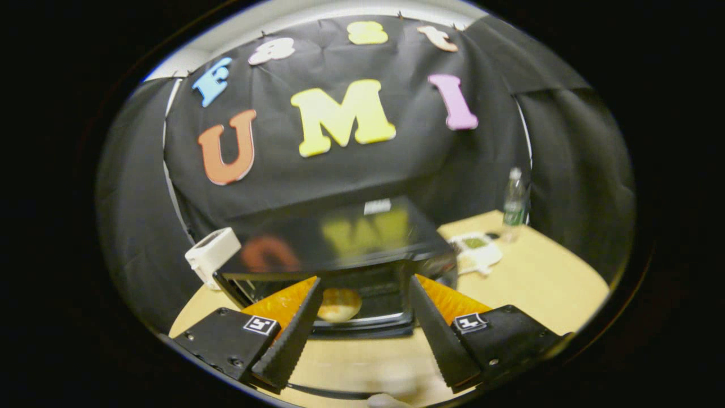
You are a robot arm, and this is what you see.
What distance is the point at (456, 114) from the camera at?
571 mm

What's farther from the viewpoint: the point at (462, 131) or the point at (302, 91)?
the point at (462, 131)

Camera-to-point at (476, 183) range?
651 mm

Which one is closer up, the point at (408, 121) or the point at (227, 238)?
the point at (227, 238)

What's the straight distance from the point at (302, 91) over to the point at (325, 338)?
825 mm

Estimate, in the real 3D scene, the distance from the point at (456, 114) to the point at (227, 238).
1027 mm

